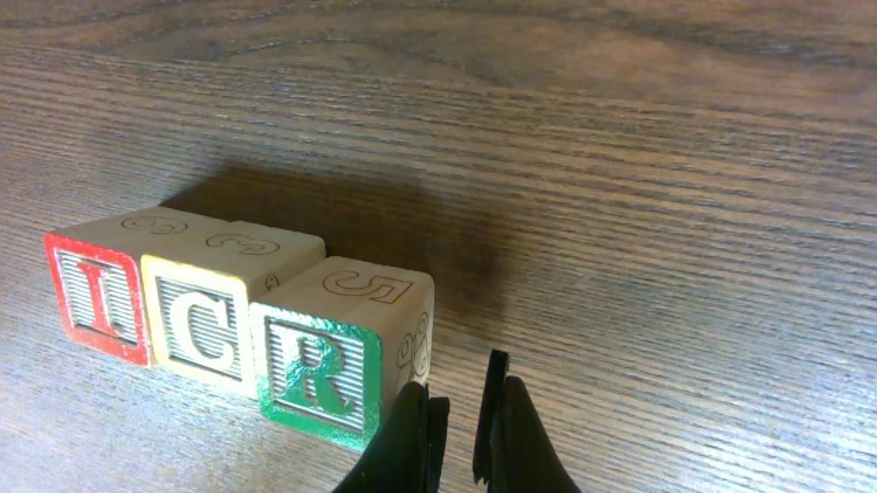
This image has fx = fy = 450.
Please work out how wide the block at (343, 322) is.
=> About 4.0cm
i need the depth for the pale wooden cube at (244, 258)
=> About 10.1cm
